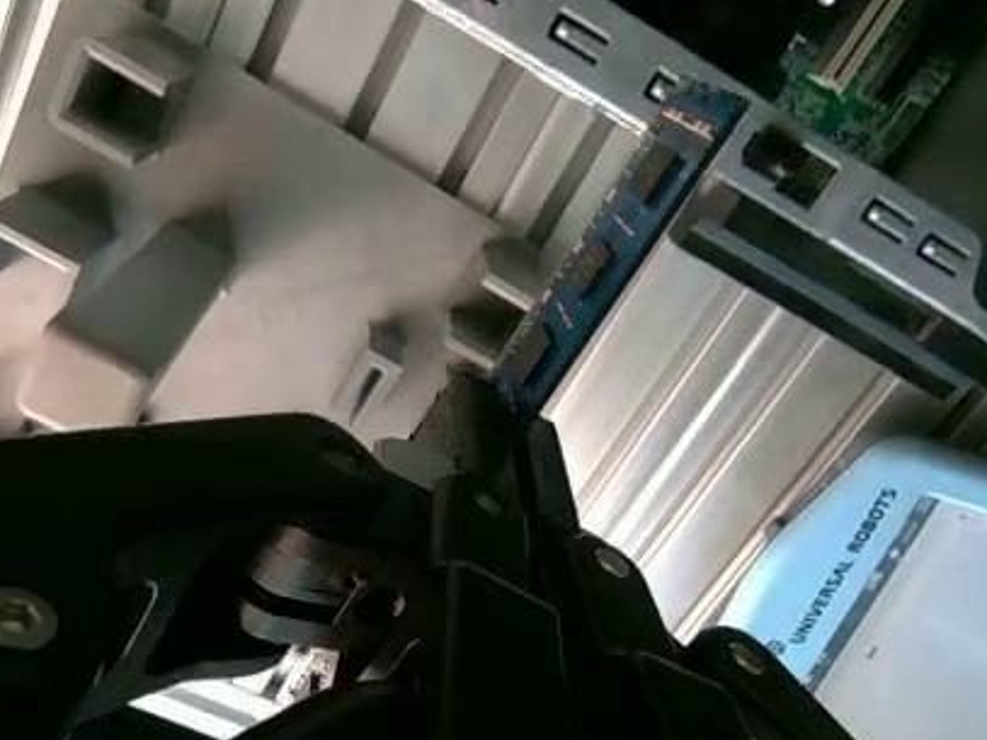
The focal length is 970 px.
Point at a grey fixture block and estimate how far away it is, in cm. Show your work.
Pixel: (127, 81)
Edge pixels: (67, 70), (176, 110)
Apparent size = √((176 − 67)² + (110 − 70)²) = 116 px
True size ≈ 3.9 cm
Depth = focal length × true size / apparent size = 970 × 3.9 / 116 = 32.6 cm
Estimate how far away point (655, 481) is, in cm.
41.9
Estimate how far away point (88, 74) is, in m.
0.30
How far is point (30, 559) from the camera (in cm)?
8.0
